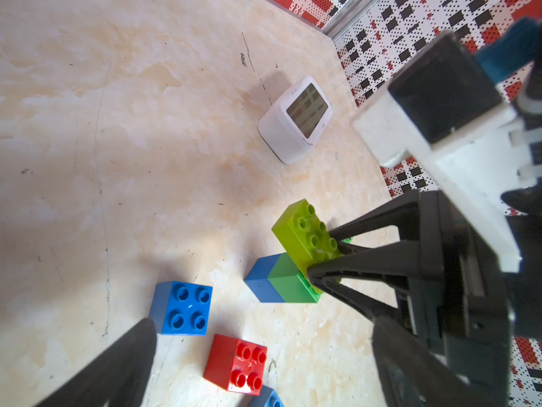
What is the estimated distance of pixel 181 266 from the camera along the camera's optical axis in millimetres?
201

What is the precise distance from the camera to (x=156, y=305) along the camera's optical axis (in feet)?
0.550

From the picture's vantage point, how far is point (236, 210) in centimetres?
25.8

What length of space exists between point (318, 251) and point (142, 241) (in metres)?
0.142

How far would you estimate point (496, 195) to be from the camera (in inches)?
4.25

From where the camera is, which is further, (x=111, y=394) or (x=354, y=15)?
(x=354, y=15)

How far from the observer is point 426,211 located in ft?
0.445

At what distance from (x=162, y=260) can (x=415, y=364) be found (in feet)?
0.597

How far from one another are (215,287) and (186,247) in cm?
4.6

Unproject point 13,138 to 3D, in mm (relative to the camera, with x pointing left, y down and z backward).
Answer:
(175, -42, -148)

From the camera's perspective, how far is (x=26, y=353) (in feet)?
0.424

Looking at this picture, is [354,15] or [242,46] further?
[354,15]

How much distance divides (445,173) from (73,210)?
22.5cm

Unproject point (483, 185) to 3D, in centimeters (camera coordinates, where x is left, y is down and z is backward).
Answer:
(-9.6, -0.8, -10.7)

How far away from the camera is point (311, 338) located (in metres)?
0.283

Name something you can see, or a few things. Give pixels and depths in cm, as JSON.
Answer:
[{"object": "blue square brick", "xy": [181, 307], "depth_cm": 15.7}, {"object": "red square brick", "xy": [235, 363], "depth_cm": 17.3}, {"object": "green square brick", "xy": [290, 285], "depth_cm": 19.8}]

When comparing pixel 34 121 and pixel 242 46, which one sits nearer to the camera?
pixel 34 121

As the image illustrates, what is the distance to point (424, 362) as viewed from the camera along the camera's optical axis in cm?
7.2
